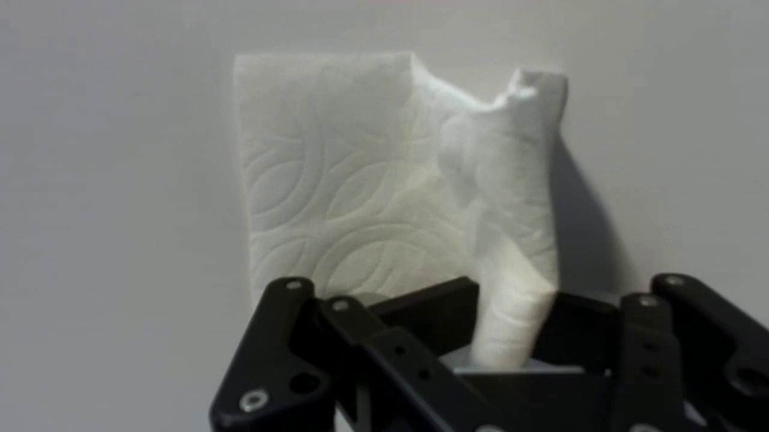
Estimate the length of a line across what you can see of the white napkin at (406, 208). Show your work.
Real size ≈ 9.9 cm
Endpoints: (243, 201), (552, 216)
Apparent size = sqrt((552 - 243)^2 + (216 - 201)^2) = 309 px
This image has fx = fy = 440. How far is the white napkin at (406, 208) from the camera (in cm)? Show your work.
Distance = focal length * real size / apparent size = 440 * 9.9 / 309 = 14.1 cm
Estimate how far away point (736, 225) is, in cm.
14.1
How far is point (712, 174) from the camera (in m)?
0.137
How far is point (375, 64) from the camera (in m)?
0.130
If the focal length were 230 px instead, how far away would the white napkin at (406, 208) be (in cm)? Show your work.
Distance = focal length * real size / apparent size = 230 * 9.9 / 309 = 7.4 cm
